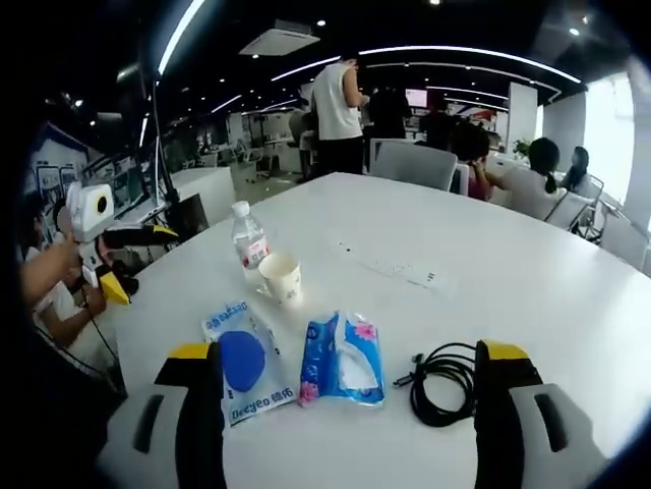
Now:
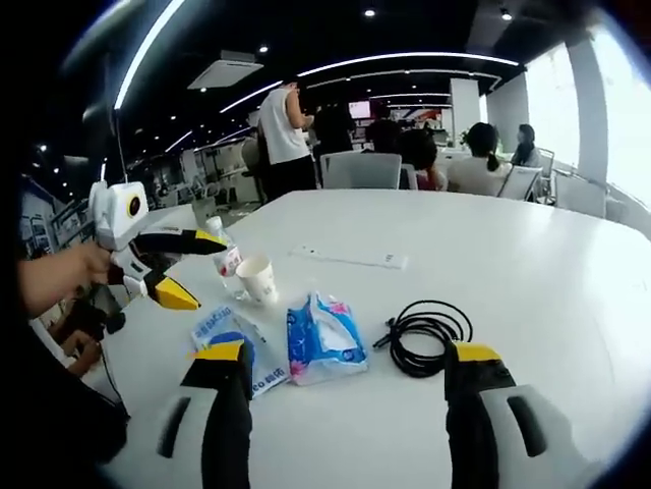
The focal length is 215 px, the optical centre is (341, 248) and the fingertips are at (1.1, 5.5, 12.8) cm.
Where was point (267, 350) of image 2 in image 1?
[278, 364]
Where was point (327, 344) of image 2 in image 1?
[345, 381]
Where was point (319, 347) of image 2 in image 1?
[337, 382]
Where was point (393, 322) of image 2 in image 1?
[420, 360]
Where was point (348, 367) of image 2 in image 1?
[363, 406]
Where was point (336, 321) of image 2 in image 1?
[360, 354]
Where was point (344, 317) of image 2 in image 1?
[369, 344]
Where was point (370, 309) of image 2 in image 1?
[400, 337]
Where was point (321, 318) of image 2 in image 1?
[345, 349]
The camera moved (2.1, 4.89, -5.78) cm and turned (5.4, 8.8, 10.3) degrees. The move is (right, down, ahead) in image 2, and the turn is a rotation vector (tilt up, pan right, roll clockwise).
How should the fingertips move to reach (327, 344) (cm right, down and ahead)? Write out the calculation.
Match in image 1: (345, 381)
Lens distortion: too large to triangulate
Depth by eye ~ 25.2 cm
Right of the camera ~ -1.9 cm
Down from the camera ~ 12.2 cm
From the fingertips = (right, down, depth) - fingertips = (-1.9, 12.2, 25.2) - (1.1, 5.5, 12.8) = (-3.0, 6.7, 12.4) cm
Between the fingers? no
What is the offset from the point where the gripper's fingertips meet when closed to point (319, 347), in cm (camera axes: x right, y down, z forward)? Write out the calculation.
Match in image 1: (337, 382)
Lens distortion: too large to triangulate
Depth by eye ~ 24.8 cm
Right of the camera ~ -2.8 cm
Down from the camera ~ 12.4 cm
From the fingertips = (right, down, depth) - fingertips = (-2.8, 12.4, 24.8) - (1.1, 5.5, 12.8) = (-3.9, 6.9, 12.0) cm
Between the fingers? no
